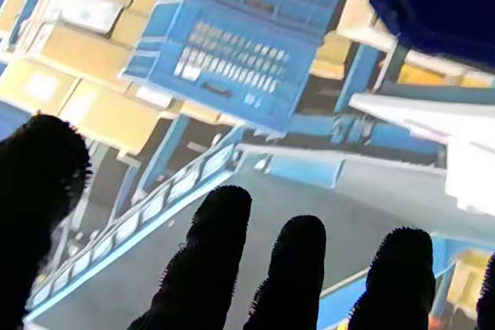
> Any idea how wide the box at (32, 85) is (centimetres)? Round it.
5 cm
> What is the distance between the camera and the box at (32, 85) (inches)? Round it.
19 in
